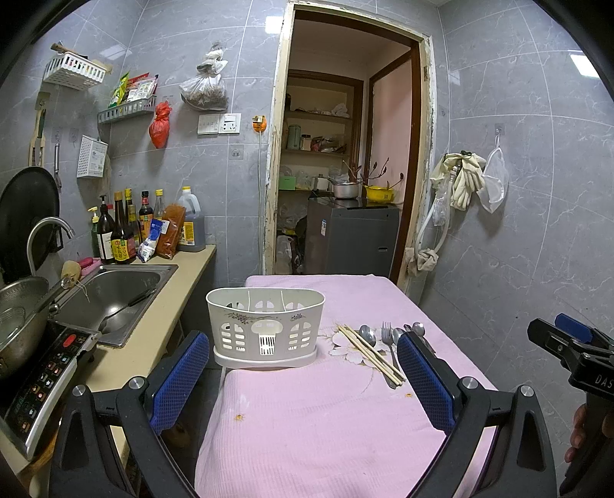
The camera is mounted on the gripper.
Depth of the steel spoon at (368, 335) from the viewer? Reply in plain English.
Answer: The steel spoon at (368, 335) has a depth from the camera of 0.464 m.
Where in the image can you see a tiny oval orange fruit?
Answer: I don't see any tiny oval orange fruit in this image.
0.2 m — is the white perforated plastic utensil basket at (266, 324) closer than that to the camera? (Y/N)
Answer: N
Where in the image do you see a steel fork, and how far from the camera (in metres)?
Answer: (388, 335), 0.491 m
